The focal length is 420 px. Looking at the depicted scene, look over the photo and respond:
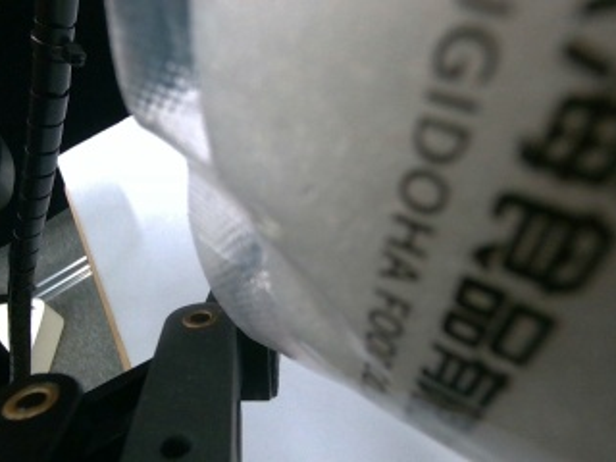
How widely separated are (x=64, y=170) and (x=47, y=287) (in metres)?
1.004

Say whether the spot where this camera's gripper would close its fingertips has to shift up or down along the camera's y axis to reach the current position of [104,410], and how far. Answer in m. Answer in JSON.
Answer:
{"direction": "down", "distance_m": 0.028}

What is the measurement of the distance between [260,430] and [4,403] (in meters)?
0.144

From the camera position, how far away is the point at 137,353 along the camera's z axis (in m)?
0.233

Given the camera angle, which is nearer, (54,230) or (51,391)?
(51,391)

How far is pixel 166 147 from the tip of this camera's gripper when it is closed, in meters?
0.269

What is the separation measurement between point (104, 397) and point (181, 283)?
18.1cm

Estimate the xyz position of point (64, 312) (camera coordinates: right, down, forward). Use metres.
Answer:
(-0.691, 0.232, 1.176)

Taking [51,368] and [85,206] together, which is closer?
[85,206]

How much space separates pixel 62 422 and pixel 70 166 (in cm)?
34.2

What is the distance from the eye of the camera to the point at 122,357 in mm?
236

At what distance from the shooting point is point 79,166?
13.79 inches

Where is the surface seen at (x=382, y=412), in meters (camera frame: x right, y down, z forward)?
(0.033, 0.081, 0.185)

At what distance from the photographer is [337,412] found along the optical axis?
190mm

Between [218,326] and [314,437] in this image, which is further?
[314,437]

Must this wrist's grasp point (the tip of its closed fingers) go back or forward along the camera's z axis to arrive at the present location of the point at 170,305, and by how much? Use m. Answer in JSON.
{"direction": "forward", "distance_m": 0.135}

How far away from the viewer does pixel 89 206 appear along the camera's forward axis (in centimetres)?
31.9

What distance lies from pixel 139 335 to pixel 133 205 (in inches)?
4.34

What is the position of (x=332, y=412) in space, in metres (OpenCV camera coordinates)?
(0.011, 0.083, 0.191)

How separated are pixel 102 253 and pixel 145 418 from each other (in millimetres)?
253

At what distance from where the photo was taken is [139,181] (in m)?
0.323

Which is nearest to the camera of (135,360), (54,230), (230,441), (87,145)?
(230,441)

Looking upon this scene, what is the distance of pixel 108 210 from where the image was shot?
31.2 cm

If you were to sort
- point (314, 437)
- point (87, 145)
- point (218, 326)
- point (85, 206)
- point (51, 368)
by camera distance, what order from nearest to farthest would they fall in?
1. point (218, 326)
2. point (314, 437)
3. point (85, 206)
4. point (87, 145)
5. point (51, 368)

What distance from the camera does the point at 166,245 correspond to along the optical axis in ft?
0.910

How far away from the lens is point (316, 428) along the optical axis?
0.617ft

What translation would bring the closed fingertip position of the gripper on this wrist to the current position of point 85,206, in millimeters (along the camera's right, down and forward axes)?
(-180, -25, 208)
